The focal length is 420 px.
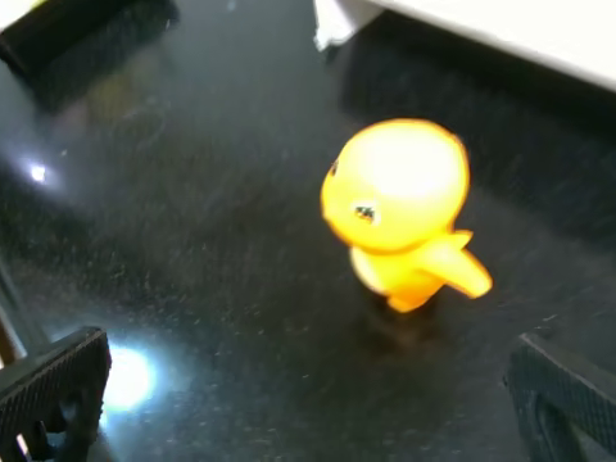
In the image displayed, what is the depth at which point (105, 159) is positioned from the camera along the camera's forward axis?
0.413 m

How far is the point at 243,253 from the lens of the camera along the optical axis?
328mm

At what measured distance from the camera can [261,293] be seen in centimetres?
30.9

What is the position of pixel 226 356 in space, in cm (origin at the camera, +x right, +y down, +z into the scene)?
(-5.7, 8.7, 28.7)

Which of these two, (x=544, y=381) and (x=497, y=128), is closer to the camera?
(x=544, y=381)

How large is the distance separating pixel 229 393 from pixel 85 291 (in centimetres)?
15.6

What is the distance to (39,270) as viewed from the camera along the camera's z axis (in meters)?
0.353

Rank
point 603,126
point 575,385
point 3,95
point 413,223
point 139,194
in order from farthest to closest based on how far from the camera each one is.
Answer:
1. point 3,95
2. point 139,194
3. point 603,126
4. point 413,223
5. point 575,385

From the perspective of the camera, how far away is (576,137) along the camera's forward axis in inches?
13.09

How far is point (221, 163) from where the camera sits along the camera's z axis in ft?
1.259

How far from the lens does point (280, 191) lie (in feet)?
1.166

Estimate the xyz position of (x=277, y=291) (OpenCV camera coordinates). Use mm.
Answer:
(-23, 45, 307)

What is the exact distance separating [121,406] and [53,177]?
26.0cm

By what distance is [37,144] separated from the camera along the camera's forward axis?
447 mm

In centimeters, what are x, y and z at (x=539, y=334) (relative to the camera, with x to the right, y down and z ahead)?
(14.3, 6.4, 26.5)

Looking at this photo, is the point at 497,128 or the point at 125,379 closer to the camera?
the point at 125,379

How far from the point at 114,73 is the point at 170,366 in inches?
14.85

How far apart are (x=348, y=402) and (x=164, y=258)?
184 mm

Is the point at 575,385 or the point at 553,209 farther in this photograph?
the point at 553,209

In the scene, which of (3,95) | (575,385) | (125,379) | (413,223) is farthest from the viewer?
(3,95)

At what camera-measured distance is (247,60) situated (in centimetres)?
45.5

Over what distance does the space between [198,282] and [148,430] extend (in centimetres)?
10.8

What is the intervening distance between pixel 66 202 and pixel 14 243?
5.9 cm
